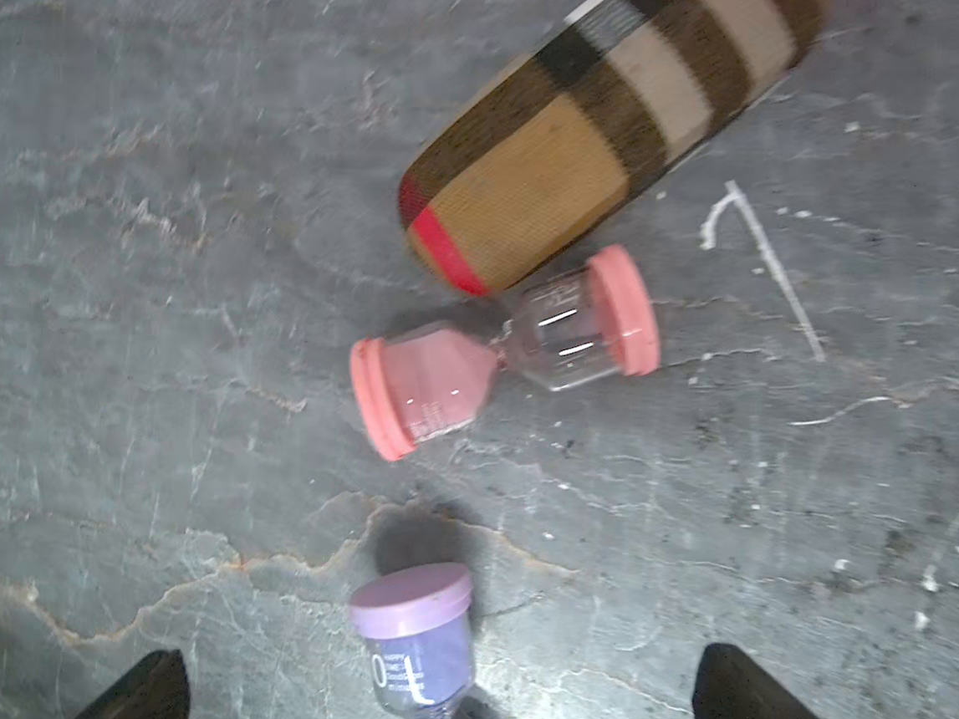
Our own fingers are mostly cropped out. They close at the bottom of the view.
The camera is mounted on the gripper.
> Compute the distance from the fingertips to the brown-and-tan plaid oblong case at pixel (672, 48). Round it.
19 cm
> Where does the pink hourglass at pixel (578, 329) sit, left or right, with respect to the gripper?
right
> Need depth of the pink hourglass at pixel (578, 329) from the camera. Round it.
19 cm
